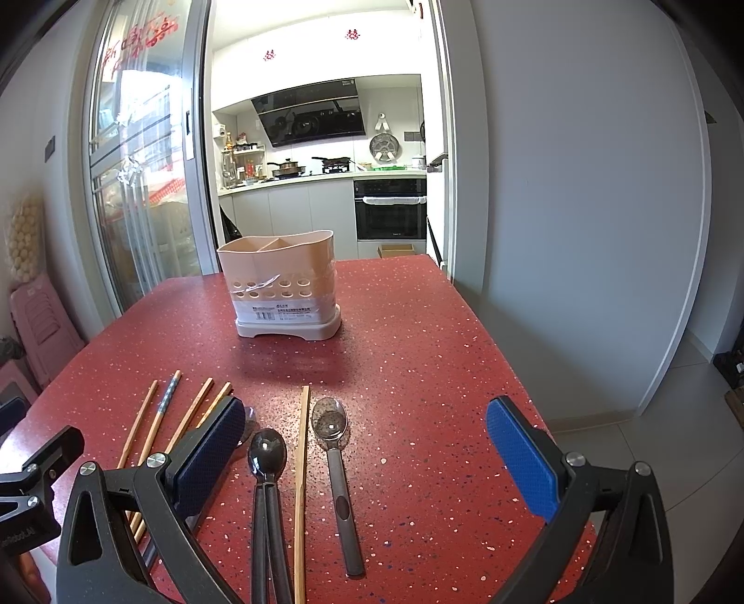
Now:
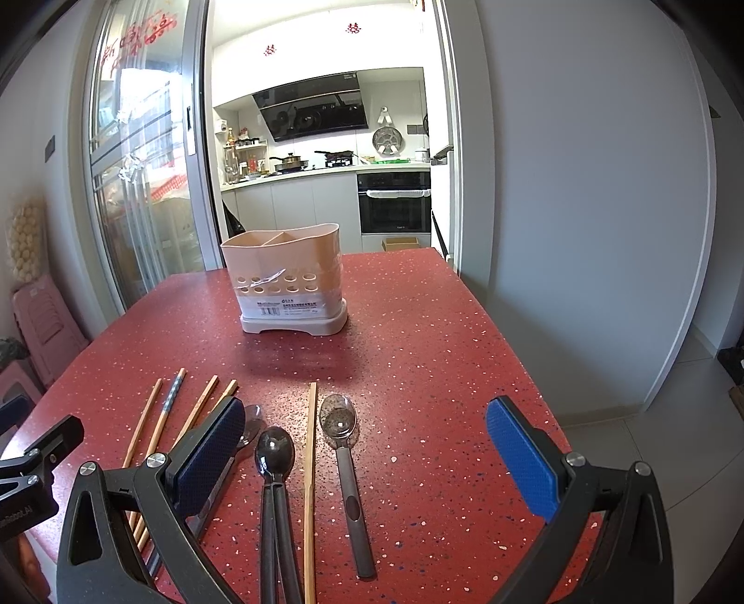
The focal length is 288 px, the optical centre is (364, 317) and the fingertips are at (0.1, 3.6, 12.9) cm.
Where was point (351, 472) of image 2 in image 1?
[341, 473]
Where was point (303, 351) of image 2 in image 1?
[297, 355]
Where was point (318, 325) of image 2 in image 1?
[312, 330]
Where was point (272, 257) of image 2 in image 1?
[267, 263]
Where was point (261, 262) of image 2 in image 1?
[256, 267]
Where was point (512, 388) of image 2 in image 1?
[502, 393]
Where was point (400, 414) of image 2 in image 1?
[391, 417]
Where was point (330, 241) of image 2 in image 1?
[324, 247]
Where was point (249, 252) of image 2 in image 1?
[245, 257]
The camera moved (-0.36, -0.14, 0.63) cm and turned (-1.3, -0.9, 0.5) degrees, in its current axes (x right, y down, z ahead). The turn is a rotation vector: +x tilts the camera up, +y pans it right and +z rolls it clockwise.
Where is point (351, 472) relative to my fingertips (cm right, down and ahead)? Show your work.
Same point in image 1: (341, 473)
Lens distortion: too large to triangulate
Depth ≈ 19.5 cm
Right of the camera ≈ -1.0 cm
Down from the camera ≈ 11.7 cm
From the fingertips = (right, down, depth) - fingertips = (-1.0, 11.7, 19.5) - (0.1, 3.6, 12.9) = (-1.1, 8.1, 6.6) cm
Between the fingers? no
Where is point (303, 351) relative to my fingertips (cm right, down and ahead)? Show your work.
Same point in image 1: (297, 355)
Lens distortion: small
With the camera's turn undone = (297, 355) rotated by (1.3, 0.9, -0.5) degrees = (302, 349)
Shift in y = 349 - 351 = -2 px, too small to triangulate
Depth ≈ 34.2 cm
Right of the camera ≈ -7.5 cm
Down from the camera ≈ 4.2 cm
From the fingertips = (right, down, depth) - fingertips = (-7.5, 4.2, 34.2) - (0.1, 3.6, 12.9) = (-7.6, 0.6, 21.3) cm
Between the fingers? no
